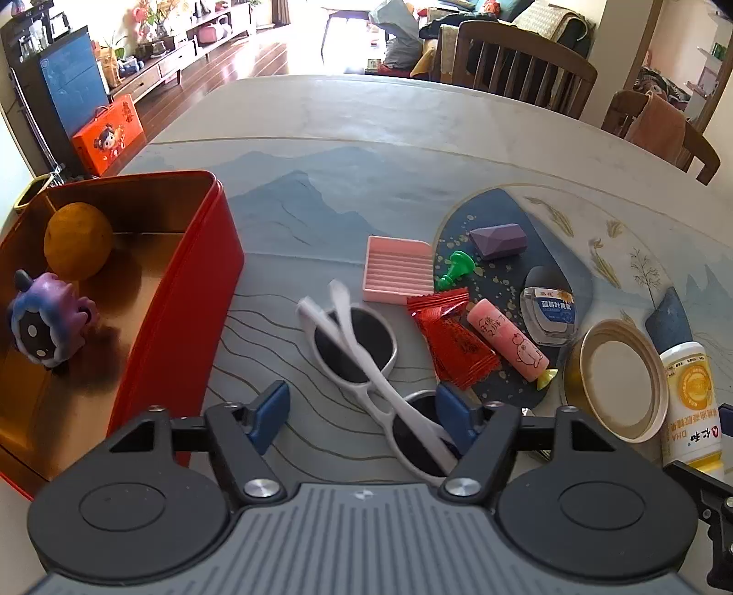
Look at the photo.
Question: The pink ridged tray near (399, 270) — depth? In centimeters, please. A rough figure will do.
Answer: About 20 centimeters.

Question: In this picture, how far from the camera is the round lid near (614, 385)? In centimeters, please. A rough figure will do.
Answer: About 15 centimeters.

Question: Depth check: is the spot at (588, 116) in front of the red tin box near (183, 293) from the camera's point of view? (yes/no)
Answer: No.

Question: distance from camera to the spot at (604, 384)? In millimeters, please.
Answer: About 151 millimeters.

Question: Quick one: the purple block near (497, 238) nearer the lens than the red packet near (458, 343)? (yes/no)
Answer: No.

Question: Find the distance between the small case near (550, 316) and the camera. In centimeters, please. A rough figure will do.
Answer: About 18 centimeters.

